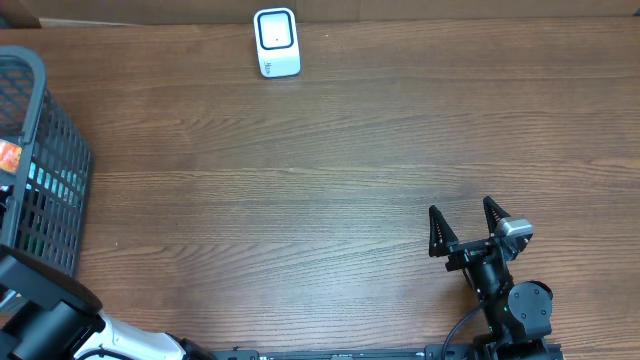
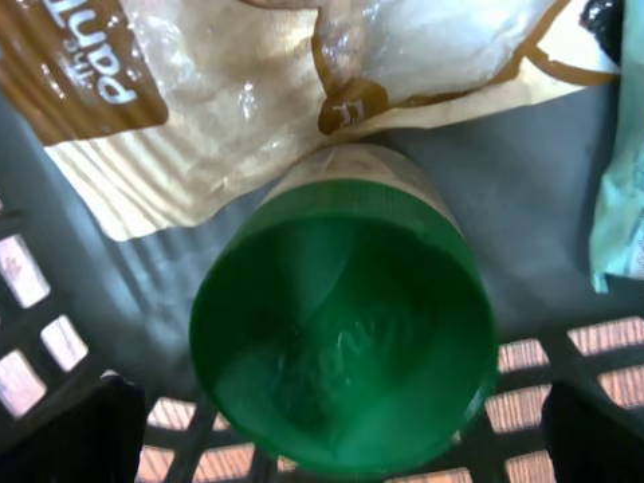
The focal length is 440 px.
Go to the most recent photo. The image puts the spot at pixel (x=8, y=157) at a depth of 16.3 centimeters.
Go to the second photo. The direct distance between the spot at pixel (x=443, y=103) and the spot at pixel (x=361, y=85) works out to 3.0 centimeters.
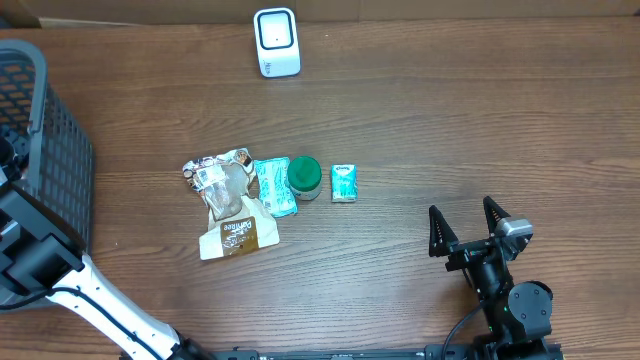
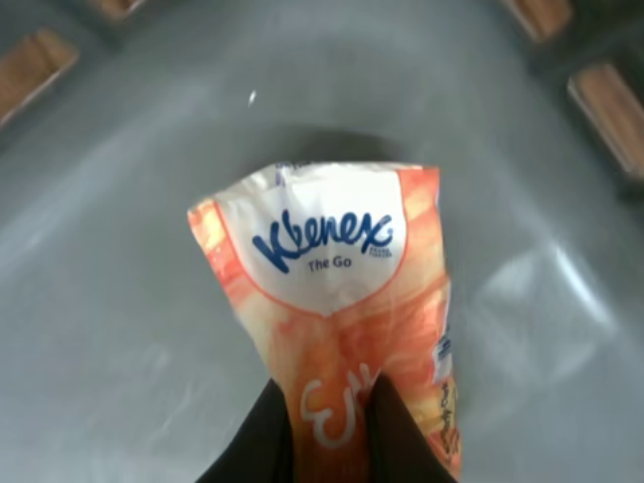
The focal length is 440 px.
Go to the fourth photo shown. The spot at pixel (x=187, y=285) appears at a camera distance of 10.8 centimeters.
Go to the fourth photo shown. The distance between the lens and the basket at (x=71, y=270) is 11.0 centimeters.
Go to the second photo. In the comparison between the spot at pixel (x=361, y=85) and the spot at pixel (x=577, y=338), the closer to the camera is the spot at pixel (x=361, y=85).
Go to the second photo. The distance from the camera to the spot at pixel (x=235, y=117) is 13.2 centimeters.
